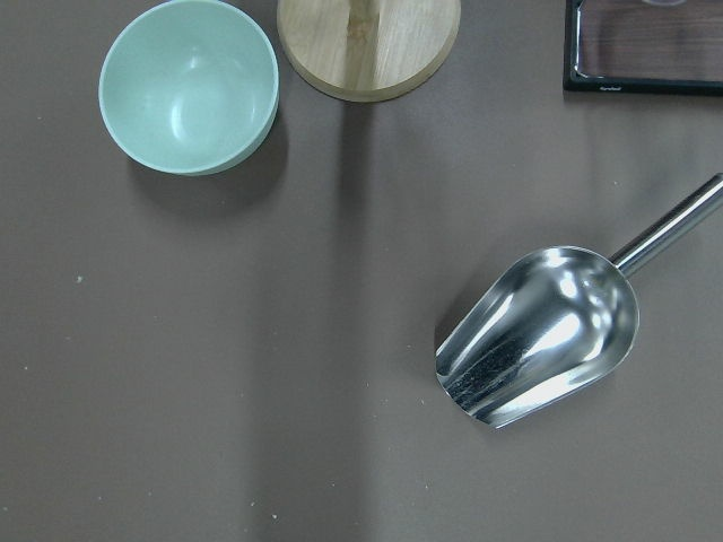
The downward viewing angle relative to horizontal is 83°.
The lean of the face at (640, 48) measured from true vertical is 89°.
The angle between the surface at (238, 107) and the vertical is 79°.
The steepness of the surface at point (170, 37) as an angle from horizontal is 60°.
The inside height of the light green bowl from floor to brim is 0.048 m.
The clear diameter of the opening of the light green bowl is 0.126 m.
